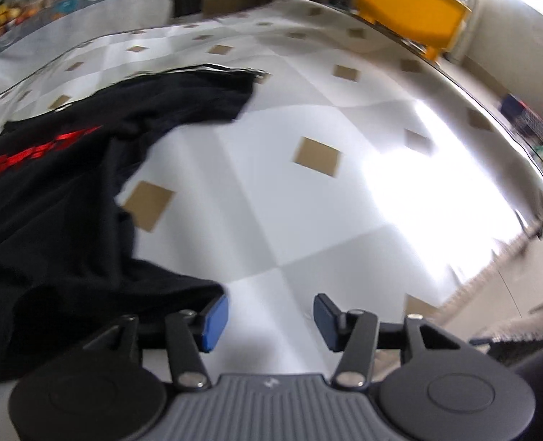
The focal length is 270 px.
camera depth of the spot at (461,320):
17.9 centimetres
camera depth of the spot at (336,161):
26.3 centimetres
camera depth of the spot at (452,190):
27.0 centimetres
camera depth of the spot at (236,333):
16.4 centimetres
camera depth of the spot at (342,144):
28.2 centimetres
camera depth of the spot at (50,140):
24.9 centimetres
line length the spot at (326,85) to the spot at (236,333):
36.6 centimetres
